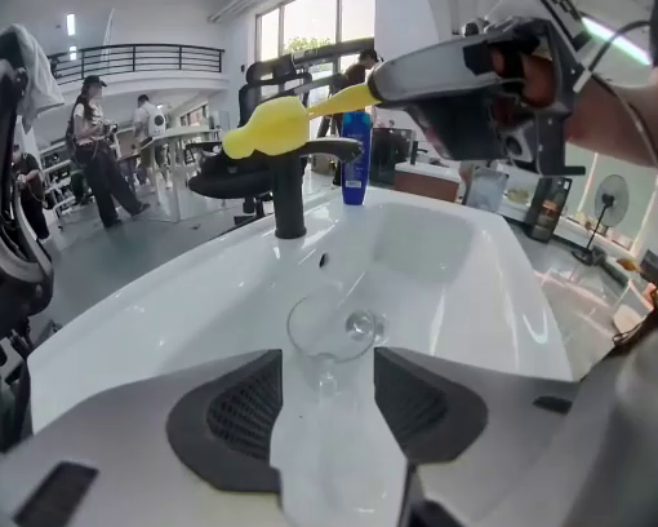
depth check: the spot at (248, 149) vs the spot at (478, 172), which is farther
=> the spot at (478, 172)
Distance of the spot at (168, 367) from the lens? Use millimetres.
=> ~109mm
Please report the distance between the lens and the spot at (275, 195). Use millimetres.
=> ~232mm
What depth does the camera see the spot at (391, 315) at? Use millimetres.
=> ~309mm
Depth order question: does the spot at (252, 319) come after the spot at (474, 248) going away from the camera? Reply YES or NO.
=> NO
